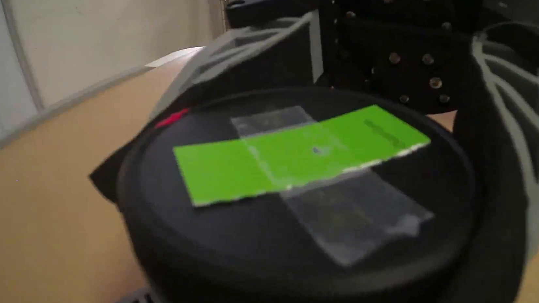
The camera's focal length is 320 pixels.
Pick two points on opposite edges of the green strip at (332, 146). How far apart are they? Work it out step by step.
Actual size: about 5.6 cm
Edges: (183, 178), (416, 129)
Size in pixels = sqrt((416 - 183)^2 + (178 - 129)^2) = 238 px
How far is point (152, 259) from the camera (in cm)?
5.1
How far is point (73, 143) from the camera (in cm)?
21.1
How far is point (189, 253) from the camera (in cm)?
4.8
